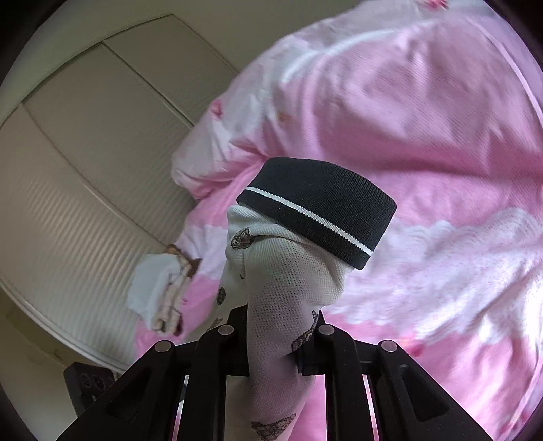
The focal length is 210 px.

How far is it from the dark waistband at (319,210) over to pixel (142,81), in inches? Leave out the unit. 72.5
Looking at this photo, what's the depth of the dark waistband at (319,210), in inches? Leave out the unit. 2.8
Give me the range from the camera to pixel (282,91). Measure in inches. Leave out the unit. 11.2
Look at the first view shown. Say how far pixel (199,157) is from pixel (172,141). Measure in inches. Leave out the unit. 38.0
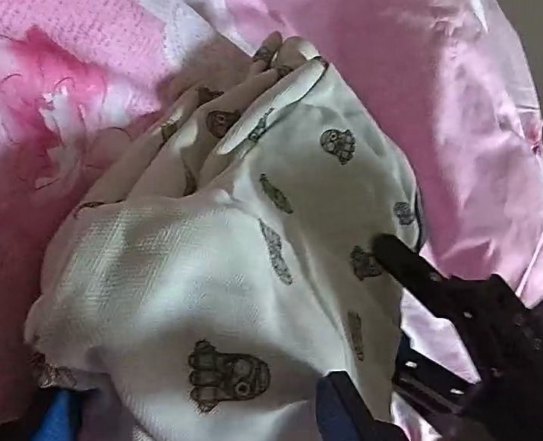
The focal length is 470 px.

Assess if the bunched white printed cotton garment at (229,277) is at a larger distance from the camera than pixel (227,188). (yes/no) no
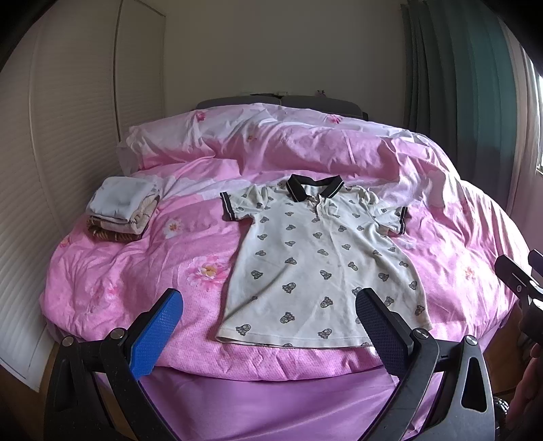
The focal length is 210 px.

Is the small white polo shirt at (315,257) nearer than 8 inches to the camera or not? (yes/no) no
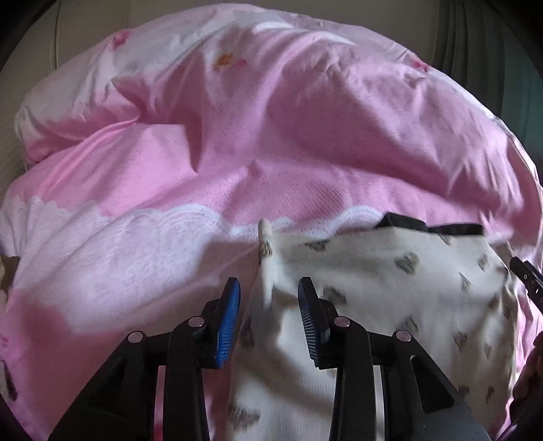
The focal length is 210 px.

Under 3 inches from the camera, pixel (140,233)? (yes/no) no
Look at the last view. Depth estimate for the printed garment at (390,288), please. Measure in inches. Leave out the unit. 4.7
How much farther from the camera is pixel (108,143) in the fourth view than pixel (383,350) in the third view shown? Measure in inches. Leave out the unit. 5.4
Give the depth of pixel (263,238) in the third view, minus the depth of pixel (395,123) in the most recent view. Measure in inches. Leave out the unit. 10.8
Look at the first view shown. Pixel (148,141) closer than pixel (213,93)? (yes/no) yes
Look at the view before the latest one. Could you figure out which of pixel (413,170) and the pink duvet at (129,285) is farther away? pixel (413,170)
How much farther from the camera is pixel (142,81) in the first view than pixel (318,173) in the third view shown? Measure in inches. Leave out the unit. 14.7
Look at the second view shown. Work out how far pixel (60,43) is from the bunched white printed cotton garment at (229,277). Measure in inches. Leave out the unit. 3.6
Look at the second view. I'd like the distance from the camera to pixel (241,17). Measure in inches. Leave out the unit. 11.2
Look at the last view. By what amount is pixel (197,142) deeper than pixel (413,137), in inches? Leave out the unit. 2.1
